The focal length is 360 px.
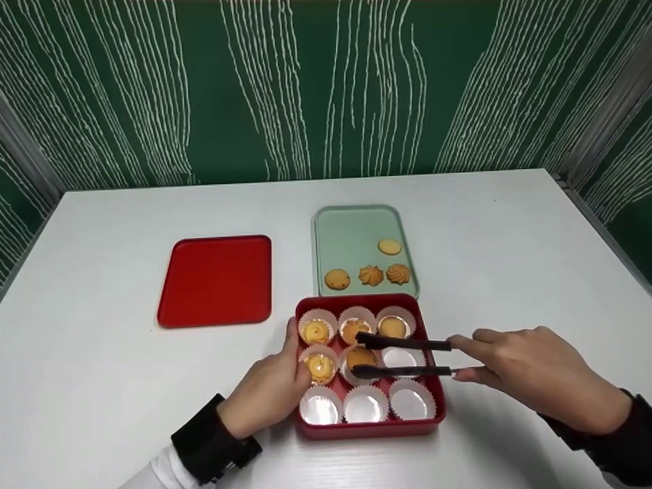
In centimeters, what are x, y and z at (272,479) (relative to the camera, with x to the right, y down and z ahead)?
(-6.5, 28.5, 43.0)

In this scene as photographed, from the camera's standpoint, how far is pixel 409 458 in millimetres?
452

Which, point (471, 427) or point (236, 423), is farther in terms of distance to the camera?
point (471, 427)

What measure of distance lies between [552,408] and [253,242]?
50.2cm

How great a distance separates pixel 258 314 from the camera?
58.1 centimetres

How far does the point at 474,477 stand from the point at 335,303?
275 millimetres

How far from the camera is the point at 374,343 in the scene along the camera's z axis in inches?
19.89

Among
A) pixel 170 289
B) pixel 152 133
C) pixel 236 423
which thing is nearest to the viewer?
pixel 236 423

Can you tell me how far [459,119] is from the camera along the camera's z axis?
0.758 metres

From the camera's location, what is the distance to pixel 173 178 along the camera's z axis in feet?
2.675

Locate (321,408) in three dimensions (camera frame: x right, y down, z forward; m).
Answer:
(-0.006, 0.219, 0.478)

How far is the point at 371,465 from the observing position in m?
0.445

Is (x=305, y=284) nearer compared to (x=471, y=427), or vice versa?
(x=471, y=427)

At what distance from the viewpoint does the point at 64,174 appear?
0.782 meters

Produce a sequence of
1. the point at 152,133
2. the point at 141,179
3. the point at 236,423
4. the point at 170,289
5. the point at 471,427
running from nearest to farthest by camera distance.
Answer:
the point at 236,423 → the point at 471,427 → the point at 170,289 → the point at 152,133 → the point at 141,179

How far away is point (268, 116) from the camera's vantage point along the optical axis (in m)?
0.713

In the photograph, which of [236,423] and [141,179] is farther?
[141,179]

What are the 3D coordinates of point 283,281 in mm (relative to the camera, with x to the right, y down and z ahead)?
(-75, 65, 624)

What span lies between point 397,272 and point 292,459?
13.04 inches

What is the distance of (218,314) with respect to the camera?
1.886 feet

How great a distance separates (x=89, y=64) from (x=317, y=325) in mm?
601

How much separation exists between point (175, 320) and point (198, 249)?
14.6 cm

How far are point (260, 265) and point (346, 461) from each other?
1.104ft
